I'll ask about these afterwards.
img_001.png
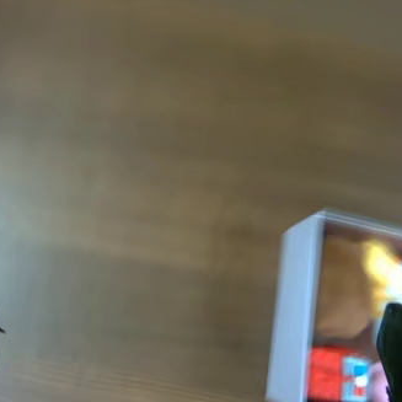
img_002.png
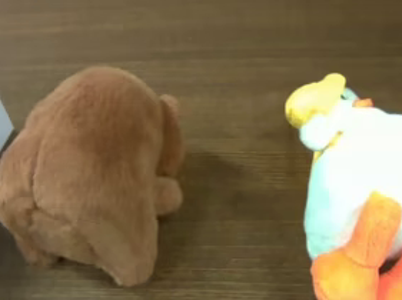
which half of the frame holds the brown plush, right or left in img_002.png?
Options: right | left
left
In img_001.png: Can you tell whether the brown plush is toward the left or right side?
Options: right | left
right
